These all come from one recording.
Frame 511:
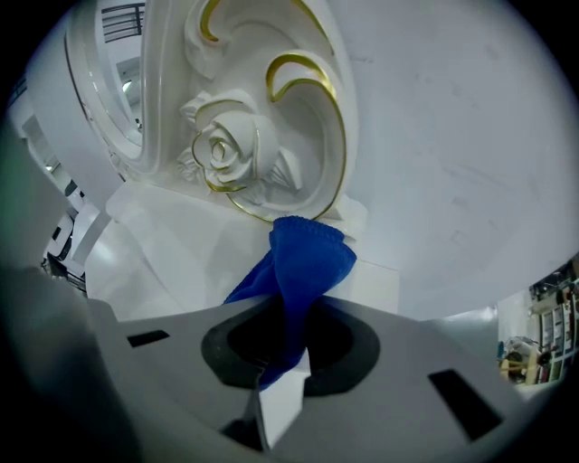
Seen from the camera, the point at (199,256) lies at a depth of 15.1 cm.
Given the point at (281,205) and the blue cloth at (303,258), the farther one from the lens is the point at (281,205).
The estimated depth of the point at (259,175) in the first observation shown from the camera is 10.2 cm.
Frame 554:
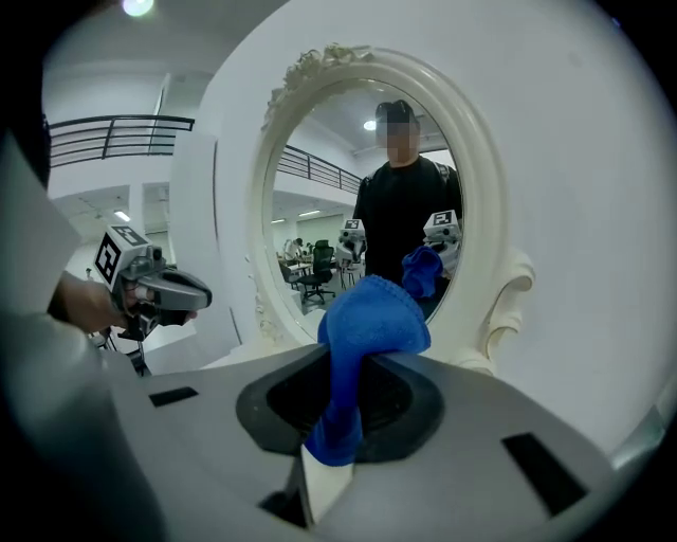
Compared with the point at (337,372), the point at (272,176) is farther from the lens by 29.7 cm.
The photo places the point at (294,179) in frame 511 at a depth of 9.7 cm.
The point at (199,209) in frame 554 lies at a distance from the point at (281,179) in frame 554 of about 291.2 cm.
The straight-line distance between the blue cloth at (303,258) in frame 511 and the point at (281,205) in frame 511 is 5.6 cm.
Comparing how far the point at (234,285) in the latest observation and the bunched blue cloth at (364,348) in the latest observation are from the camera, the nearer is the bunched blue cloth at (364,348) in the latest observation.
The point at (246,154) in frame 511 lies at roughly 8.6 cm from the camera.
